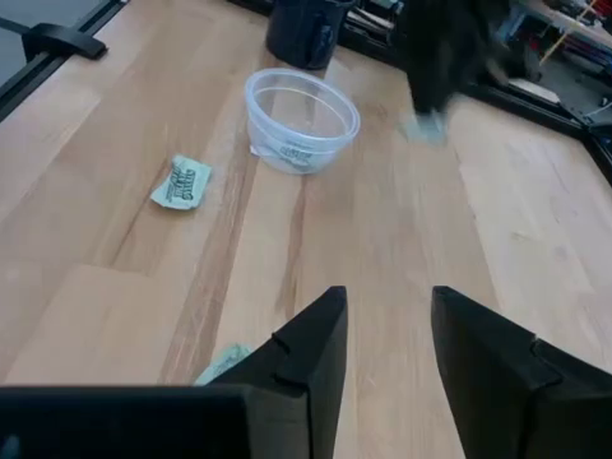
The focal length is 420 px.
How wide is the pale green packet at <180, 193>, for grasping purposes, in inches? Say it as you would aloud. one inch
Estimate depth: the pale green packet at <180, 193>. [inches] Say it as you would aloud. twelve inches
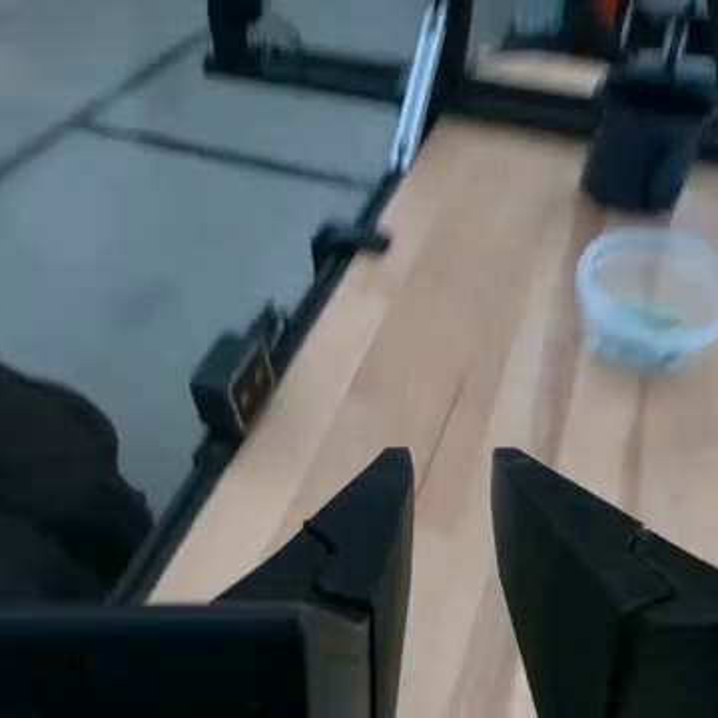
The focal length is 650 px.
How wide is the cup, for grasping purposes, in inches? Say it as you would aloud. three inches
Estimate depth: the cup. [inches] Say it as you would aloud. twenty-one inches
